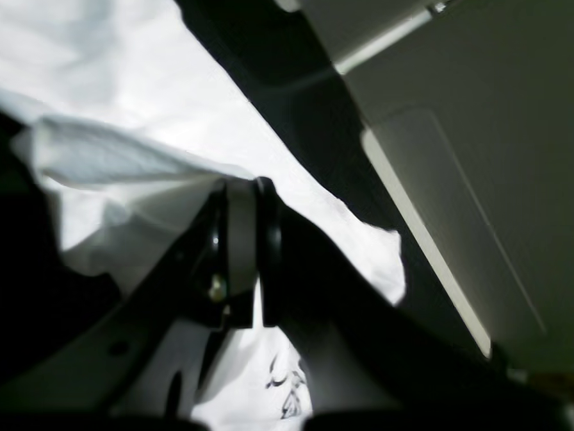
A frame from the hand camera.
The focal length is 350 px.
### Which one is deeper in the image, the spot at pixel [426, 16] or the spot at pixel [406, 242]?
The spot at pixel [406, 242].

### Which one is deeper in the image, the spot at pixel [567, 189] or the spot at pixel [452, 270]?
The spot at pixel [452, 270].

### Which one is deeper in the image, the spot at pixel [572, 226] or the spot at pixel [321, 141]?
The spot at pixel [572, 226].

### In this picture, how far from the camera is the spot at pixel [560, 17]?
18.9 in.

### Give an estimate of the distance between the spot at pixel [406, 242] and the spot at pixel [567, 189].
9.7 in.

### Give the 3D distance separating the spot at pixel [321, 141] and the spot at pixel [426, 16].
9.4 in.

